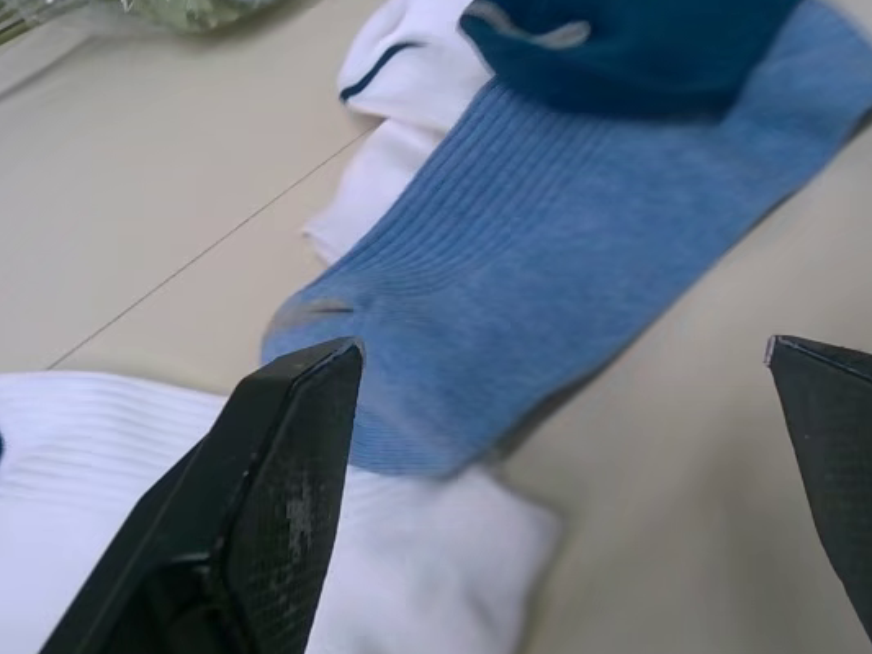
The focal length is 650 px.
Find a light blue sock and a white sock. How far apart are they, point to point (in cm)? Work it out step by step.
Light blue sock: at (548, 231), depth ~ 17.4 cm
White sock: at (414, 74), depth ~ 24.0 cm
Offset in the image plane ~ 8.0 cm
Depth offset = 24.0 - 17.4 = 6.6 cm
Total distance = sqrt(offset in the image plane**2 + depth offset**2) = sqrt(8.0**2 + 6.6**2) = 10.4 cm
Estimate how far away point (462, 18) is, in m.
0.18
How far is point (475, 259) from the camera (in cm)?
17.3
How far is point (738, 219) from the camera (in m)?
0.17
